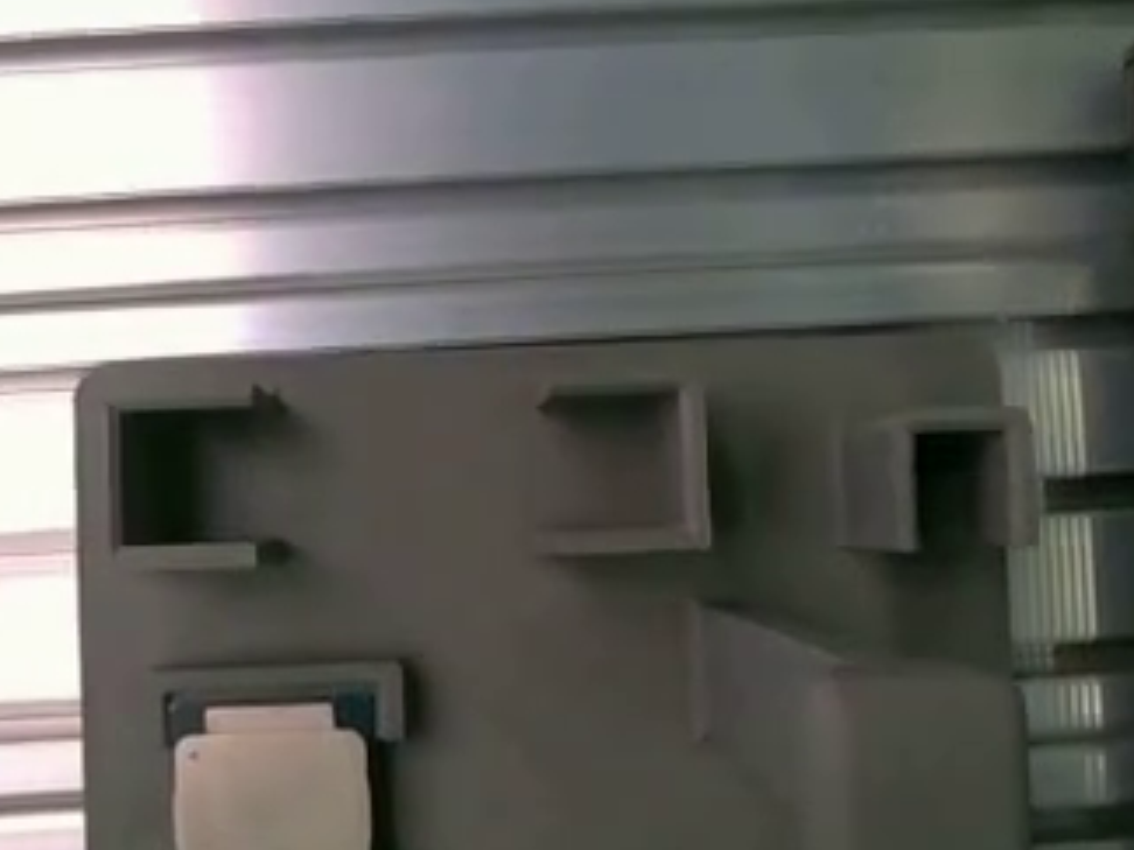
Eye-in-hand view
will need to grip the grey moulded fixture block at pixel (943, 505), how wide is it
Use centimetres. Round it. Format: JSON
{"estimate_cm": 4}
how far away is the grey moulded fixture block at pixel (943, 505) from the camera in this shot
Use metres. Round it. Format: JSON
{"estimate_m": 0.31}
